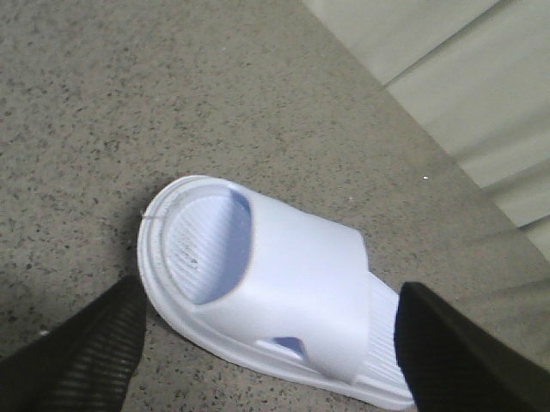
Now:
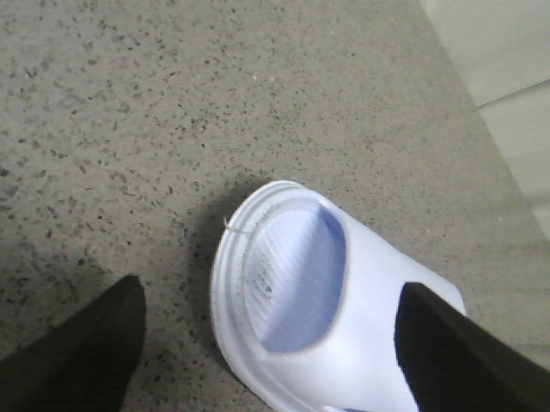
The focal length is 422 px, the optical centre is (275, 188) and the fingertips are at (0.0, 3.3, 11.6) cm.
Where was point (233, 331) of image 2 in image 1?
[163, 294]
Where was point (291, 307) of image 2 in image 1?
[220, 274]
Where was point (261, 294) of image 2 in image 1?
[187, 265]
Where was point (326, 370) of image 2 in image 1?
[247, 309]
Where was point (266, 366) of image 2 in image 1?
[198, 317]
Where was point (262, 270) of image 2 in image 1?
[184, 246]
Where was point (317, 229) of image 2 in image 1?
[234, 210]
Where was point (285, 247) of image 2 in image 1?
[205, 227]
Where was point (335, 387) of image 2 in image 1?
[258, 322]
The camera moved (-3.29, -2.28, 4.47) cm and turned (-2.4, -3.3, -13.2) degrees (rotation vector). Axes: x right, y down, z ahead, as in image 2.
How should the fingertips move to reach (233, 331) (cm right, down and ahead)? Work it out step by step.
Match in image 1: (163, 294)
Lens distortion: small
Corrected for the turn = (163, 294) rotated by (2.4, 3.3, 13.2) degrees = (171, 249)
Shift in y = 249 - 331 = -82 px
Pixels from centre = 249 - 188 = 61 px
Depth = (focal length * move down - pixels from centre * move ahead) / shift = (422 * (-2.28) - 61 * 4.47) / (-82) = (-962.16 - 272.67) / (-82) = -1234.83 / (-82) = 15.1 cm
Right of the camera = (x - centre x) * depth / focal length = (233 - 275) * 15.1 / 422 = -1.5 cm
Down from the camera = (y - centre y) * depth / focal length = (331 - 188) * 15.1 / 422 = 5.1 cm
From the fingertips = (right, down, depth) - fingertips = (-1.5, 5.1, 15.1) - (0.0, 3.3, 11.6) = (-1.5, 1.8, 3.5) cm
Is that point where the fingertips would close? no
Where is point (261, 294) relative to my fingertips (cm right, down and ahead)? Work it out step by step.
Match in image 1: (187, 265)
Lens distortion: small
Corrected for the turn = (187, 265) rotated by (2.4, 3.3, 13.2) degrees = (199, 227)
Shift in y = 227 - 294 = -67 px
Pixels from centre = 227 - 188 = 39 px
Depth = (focal length * move down - pixels from centre * move ahead) / shift = (422 * (-2.28) - 39 * 4.47) / (-67) = (-962.16 - 174.33) / (-67) = -1136.49 / (-67) = 17.0 cm
Right of the camera = (x - centre x) * depth / focal length = (261 - 275) * 17.0 / 422 = -0.6 cm
Down from the camera = (y - centre y) * depth / focal length = (294 - 188) * 17.0 / 422 = 4.3 cm
From the fingertips = (right, down, depth) - fingertips = (-0.6, 4.3, 17.0) - (0.0, 3.3, 11.6) = (-0.6, 1.0, 5.4) cm
Is that point where the fingertips would close? no
